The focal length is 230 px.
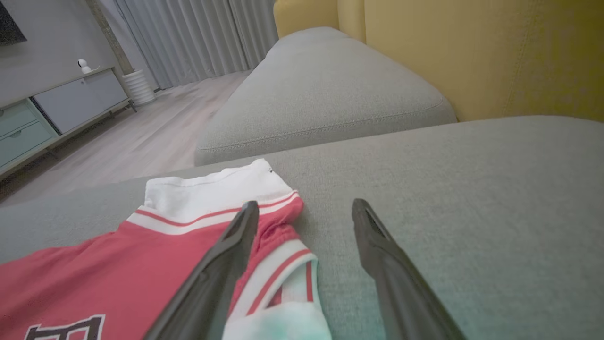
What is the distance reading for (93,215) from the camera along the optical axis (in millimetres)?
260

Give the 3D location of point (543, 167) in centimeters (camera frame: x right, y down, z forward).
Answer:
(20.1, -1.8, 18.5)

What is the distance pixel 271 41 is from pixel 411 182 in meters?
3.555

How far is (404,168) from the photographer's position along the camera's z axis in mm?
217

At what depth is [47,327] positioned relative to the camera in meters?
0.140

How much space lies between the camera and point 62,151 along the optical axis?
1986mm

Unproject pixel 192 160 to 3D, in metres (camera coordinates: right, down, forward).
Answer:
(-0.595, -0.156, 1.257)

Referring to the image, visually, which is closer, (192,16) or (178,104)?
(178,104)

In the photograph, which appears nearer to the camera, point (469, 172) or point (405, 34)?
point (469, 172)

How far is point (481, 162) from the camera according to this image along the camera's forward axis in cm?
20.5

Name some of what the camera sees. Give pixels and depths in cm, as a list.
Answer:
- yellow backrest [472, 47]: 39.5 cm
- garment [142, 264]: 16.7 cm
- low cabinet [47, 108]: 167.0 cm

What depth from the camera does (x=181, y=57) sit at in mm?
3250

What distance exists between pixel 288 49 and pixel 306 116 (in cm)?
92.9

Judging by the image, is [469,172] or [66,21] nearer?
[469,172]

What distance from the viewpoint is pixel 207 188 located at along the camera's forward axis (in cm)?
23.3

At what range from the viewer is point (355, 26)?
1.329 meters

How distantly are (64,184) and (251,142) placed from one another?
1.641 metres

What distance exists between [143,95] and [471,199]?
3.523m
